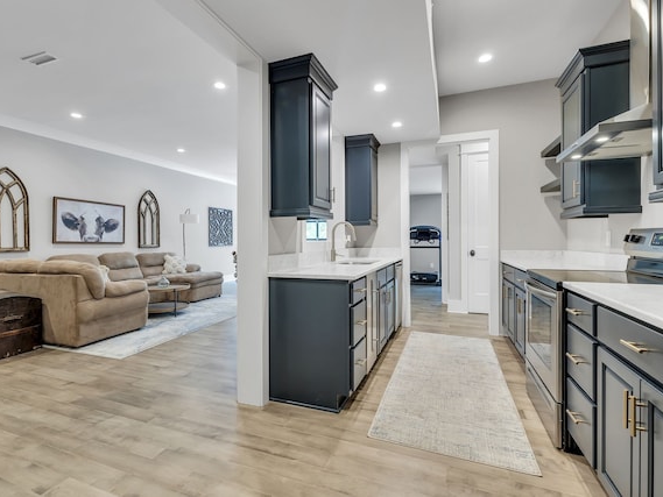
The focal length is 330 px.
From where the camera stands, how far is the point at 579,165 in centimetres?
258

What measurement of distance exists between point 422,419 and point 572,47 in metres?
3.75

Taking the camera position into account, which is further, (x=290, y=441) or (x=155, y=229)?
(x=155, y=229)

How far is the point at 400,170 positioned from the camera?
4.49m

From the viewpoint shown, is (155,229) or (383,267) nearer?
(383,267)

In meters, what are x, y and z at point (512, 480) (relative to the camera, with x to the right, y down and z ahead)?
(0.84, 1.08, 1.56)

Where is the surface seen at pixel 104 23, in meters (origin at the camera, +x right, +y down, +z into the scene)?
(-1.72, -1.70, 2.53)

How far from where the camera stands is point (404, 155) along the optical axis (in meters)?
4.49

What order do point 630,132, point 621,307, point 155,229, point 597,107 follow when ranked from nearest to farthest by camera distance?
point 621,307 < point 630,132 < point 597,107 < point 155,229

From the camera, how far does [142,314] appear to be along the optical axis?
167 inches

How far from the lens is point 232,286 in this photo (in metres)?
8.39

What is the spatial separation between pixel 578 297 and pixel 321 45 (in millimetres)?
2053

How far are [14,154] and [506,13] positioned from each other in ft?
20.7

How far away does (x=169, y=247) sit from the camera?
752cm

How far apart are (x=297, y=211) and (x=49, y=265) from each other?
306 cm

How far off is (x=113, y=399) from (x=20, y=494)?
898 millimetres

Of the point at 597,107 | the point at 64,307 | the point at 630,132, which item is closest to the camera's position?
the point at 630,132

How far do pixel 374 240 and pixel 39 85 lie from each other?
163 inches

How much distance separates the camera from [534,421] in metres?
2.06

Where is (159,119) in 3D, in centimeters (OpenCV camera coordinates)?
(-239, -179, 462)

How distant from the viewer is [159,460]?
5.54ft

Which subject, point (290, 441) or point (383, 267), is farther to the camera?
point (383, 267)

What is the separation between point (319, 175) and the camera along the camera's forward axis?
2.51 meters
